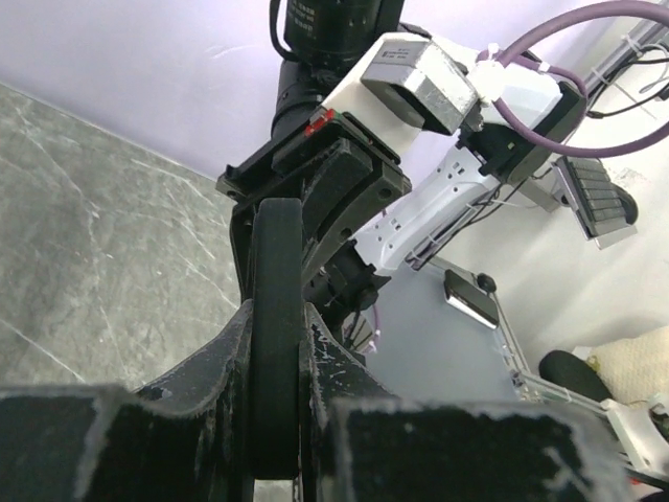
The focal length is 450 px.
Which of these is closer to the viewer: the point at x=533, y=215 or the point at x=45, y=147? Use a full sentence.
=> Looking at the point at x=533, y=215 and the point at x=45, y=147, the camera sits closer to the point at x=45, y=147.
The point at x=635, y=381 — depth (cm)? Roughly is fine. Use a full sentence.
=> Relative to the camera, the point at x=635, y=381 sits at a depth of 152 centimetres.
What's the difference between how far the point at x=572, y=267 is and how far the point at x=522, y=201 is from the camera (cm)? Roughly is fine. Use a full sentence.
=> Measured from the camera, the point at x=572, y=267 sits behind the point at x=522, y=201 by 45 centimetres.
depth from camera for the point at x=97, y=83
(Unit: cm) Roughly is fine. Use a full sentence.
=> The range from the camera to the point at x=97, y=83 is 74 centimetres.
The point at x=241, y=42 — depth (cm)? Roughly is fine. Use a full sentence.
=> The z-distance from the camera to the point at x=241, y=42 is 72 centimetres.
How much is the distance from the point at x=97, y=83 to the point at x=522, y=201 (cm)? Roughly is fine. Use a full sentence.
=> A straight line from the point at x=97, y=83 to the point at x=522, y=201 would be 85 centimetres long.
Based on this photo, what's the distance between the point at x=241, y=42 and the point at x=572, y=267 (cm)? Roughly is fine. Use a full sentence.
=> The point at x=241, y=42 and the point at x=572, y=267 sit about 118 centimetres from each other.
